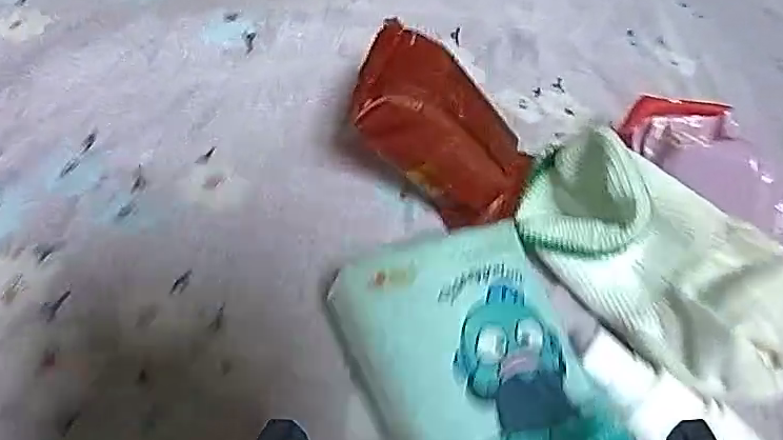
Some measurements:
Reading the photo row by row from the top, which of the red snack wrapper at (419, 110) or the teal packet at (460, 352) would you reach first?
The red snack wrapper.
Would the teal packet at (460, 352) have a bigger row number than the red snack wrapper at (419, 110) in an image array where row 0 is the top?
Yes.
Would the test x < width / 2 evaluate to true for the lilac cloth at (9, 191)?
Yes.
